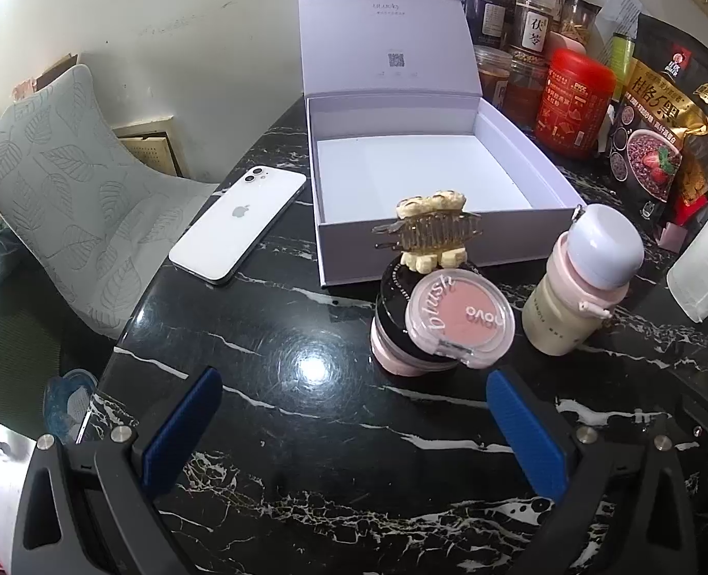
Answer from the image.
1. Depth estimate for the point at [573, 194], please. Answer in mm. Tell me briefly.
I'd estimate 214 mm.
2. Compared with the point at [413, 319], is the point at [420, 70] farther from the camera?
yes
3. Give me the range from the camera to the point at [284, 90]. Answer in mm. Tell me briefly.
It's about 572 mm away.
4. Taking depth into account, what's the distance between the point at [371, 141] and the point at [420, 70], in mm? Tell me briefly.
Around 112 mm.
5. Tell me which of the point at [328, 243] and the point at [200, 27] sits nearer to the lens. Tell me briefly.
That would be the point at [328, 243].
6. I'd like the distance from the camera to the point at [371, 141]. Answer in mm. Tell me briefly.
The depth is 348 mm.
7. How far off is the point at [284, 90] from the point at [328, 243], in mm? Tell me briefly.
Roughly 558 mm.
